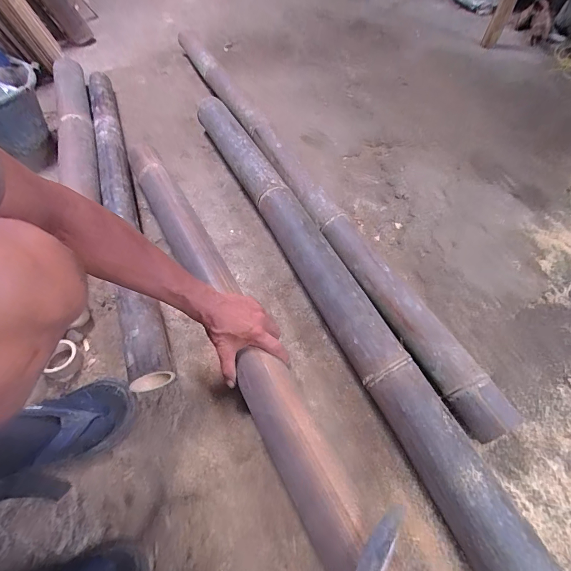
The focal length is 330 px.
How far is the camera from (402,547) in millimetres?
451

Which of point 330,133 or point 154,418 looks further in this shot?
point 330,133

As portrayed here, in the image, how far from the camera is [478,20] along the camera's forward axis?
1.43m

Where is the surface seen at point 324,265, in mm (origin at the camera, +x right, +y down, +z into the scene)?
(72, -37, 607)

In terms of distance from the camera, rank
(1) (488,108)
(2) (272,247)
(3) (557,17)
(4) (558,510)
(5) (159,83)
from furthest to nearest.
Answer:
(3) (557,17), (5) (159,83), (1) (488,108), (2) (272,247), (4) (558,510)

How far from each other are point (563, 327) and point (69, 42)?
6.027 ft

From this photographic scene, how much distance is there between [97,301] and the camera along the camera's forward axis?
671mm

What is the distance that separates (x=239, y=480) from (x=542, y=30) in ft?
5.75

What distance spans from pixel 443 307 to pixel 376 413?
25.8 centimetres

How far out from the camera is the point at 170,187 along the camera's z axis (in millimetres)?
729

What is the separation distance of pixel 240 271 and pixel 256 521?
44.1cm

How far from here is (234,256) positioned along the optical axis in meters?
0.73

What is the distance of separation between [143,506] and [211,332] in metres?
0.27

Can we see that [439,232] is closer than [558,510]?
No

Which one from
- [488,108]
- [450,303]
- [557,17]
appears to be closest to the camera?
[450,303]

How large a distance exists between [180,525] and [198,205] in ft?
2.15

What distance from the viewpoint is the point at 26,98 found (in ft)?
2.84

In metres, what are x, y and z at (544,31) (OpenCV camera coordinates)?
(0.967, -0.949, 1.229)

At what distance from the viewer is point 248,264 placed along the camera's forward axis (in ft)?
2.37

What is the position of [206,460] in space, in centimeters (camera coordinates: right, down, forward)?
(-12.4, 27.6, 51.8)

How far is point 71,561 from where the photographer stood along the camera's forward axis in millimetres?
425

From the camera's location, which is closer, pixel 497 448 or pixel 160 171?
pixel 497 448

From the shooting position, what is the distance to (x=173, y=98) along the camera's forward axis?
108.7 centimetres
